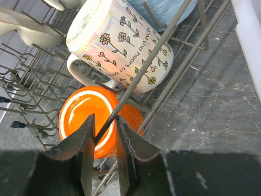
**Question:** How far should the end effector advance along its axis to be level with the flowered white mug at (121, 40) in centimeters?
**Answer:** 8.6

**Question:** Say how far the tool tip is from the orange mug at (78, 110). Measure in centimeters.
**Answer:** 6.4

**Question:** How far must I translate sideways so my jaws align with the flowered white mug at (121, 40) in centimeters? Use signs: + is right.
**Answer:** 1.7

